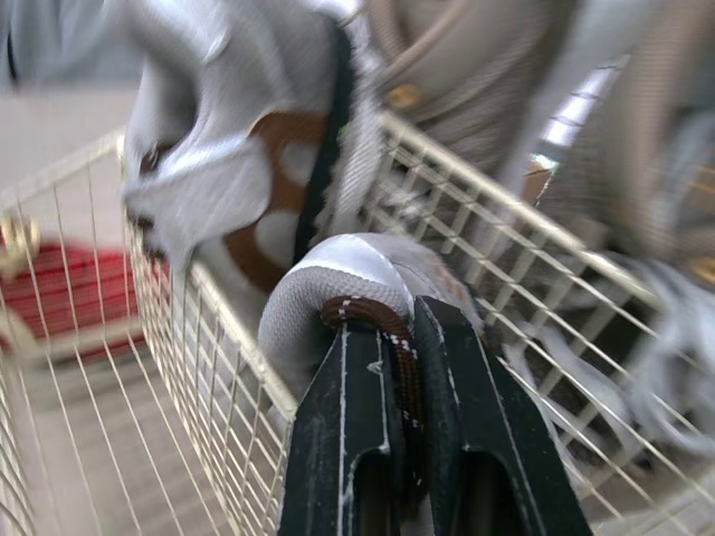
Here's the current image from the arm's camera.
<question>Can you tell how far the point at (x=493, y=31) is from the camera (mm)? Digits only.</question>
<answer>112</answer>
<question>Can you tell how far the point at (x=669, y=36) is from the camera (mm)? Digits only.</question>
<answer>82</answer>
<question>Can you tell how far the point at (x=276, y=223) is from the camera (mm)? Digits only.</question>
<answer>128</answer>
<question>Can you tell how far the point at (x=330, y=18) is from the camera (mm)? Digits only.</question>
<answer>128</answer>
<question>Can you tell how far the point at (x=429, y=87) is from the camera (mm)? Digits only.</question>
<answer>123</answer>
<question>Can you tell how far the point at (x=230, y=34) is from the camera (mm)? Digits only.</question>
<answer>105</answer>
